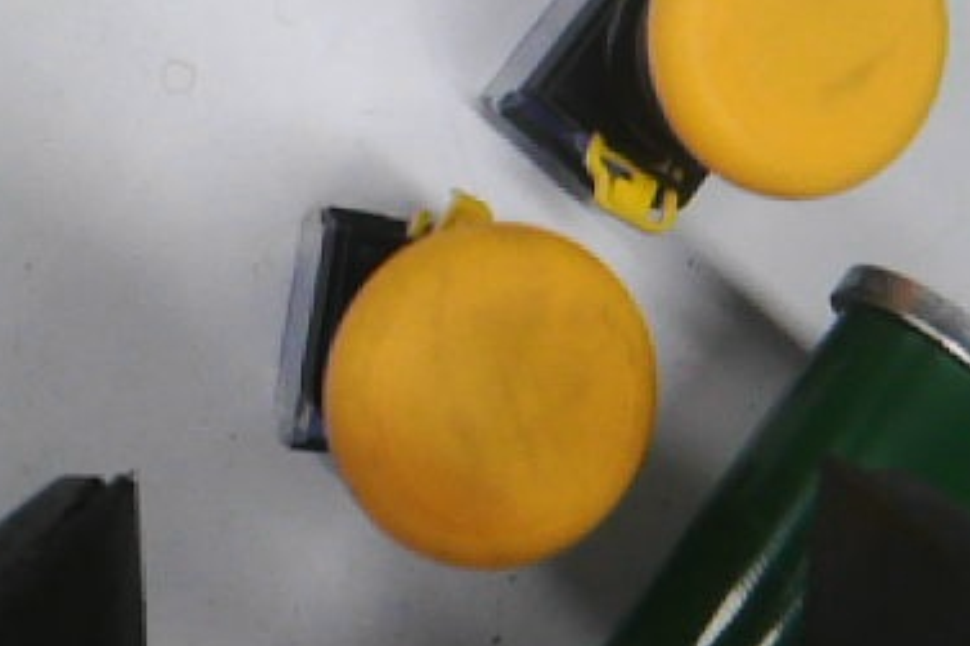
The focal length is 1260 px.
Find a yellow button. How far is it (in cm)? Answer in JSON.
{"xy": [798, 29], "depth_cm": 14.9}
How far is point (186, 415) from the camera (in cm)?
20.5
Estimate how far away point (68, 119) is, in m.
0.197
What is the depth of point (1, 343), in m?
0.196
